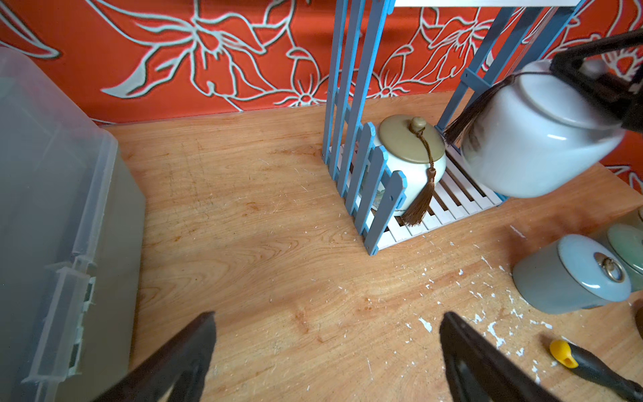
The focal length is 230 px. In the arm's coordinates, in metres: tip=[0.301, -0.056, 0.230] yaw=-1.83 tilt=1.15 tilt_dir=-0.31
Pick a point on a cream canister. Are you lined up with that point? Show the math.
Cream canister: pixel (410, 156)
Where the gripper would land if lowered straight down: (306, 363)
Gap right in the picture ~ 0.121 m
Gap up in the picture ~ 0.200 m
Picture right, in the arm's axes = (cos(yaw), sin(yaw)) = (cos(-1.83), sin(-1.83)) = (-0.256, -0.967)
Picture up, in the arm's axes = (-sin(yaw), cos(yaw)) = (0.967, -0.256)
Move = gap right * picture right + gap up * picture up = 0.121 * (-0.256, -0.967) + 0.200 * (0.967, -0.256) = (0.162, -0.168) m
New position = tip + move = (0.301, -0.056) + (0.162, -0.168) = (0.463, -0.224) m
Distance to move = sqrt(0.162**2 + (-0.168)**2) = 0.233 m
Lined up (within 0.02 m)? 0.233 >= 0.02, so no
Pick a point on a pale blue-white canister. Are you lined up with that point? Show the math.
Pale blue-white canister: pixel (536, 146)
Where the gripper would land if lowered straight down: (306, 363)
Gap right in the picture ~ 0.228 m
Gap up in the picture ~ 0.165 m
Picture right, in the arm's axes = (cos(yaw), sin(yaw)) = (cos(-1.83), sin(-1.83)) = (-0.256, -0.967)
Picture up, in the arm's axes = (-sin(yaw), cos(yaw)) = (0.967, -0.256)
Move = gap right * picture right + gap up * picture up = 0.228 * (-0.256, -0.967) + 0.165 * (0.967, -0.256) = (0.101, -0.263) m
New position = tip + move = (0.301, -0.056) + (0.101, -0.263) = (0.402, -0.319) m
Distance to move = sqrt(0.101**2 + (-0.263)**2) = 0.282 m
Lined up (within 0.02 m)? 0.282 >= 0.02, so no
